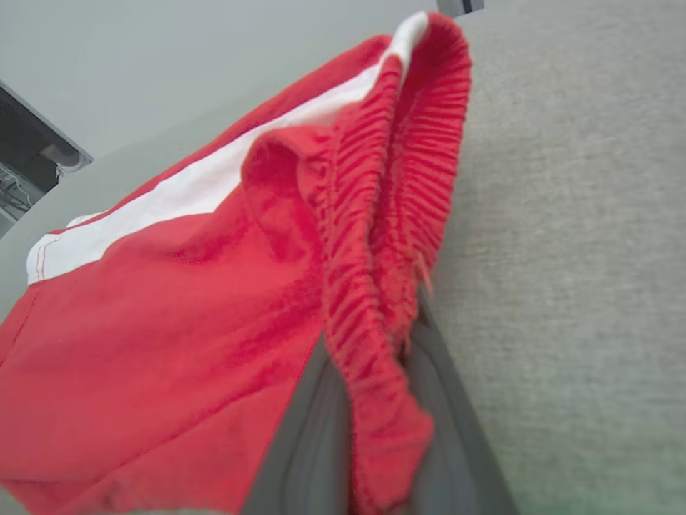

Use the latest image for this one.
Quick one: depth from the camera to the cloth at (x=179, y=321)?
That's 146mm.
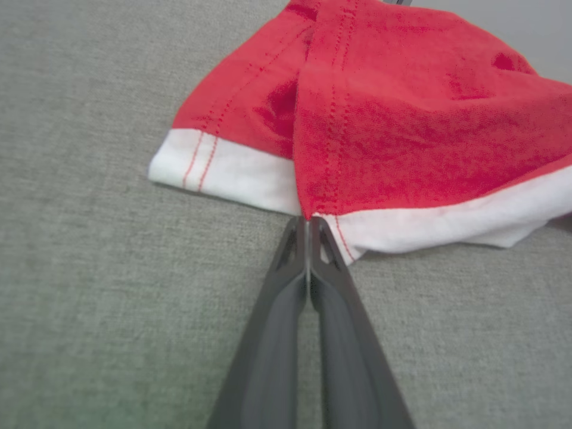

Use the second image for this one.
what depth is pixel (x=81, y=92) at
Pixel (x=81, y=92) sits about 126mm away.
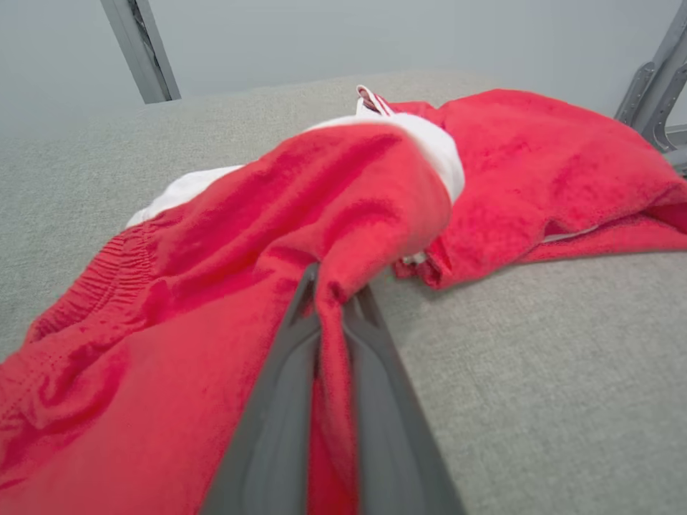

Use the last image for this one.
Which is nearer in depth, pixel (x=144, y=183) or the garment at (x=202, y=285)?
Closer: the garment at (x=202, y=285)
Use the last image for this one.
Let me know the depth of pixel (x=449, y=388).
Looks like 141mm.
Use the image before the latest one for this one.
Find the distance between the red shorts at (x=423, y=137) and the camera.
109mm or so.
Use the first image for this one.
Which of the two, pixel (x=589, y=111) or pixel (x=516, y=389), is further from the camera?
Farther: pixel (x=589, y=111)
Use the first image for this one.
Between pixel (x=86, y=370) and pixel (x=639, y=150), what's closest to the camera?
Pixel (x=639, y=150) is in front.
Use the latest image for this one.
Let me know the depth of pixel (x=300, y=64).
Somewhere near 653mm.
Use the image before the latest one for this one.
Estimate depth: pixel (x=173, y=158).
About 108mm from the camera.
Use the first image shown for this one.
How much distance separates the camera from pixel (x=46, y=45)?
The depth is 738mm.
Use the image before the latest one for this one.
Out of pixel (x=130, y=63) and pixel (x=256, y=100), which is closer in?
It's pixel (x=256, y=100).
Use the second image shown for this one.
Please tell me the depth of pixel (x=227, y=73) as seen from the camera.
About 126mm from the camera.
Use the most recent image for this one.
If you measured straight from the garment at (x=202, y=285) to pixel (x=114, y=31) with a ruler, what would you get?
About 636mm, straight-line.
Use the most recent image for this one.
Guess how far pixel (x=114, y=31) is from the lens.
Somewhere near 547mm.
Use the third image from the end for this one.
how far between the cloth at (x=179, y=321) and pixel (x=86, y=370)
Somewhere around 60mm.
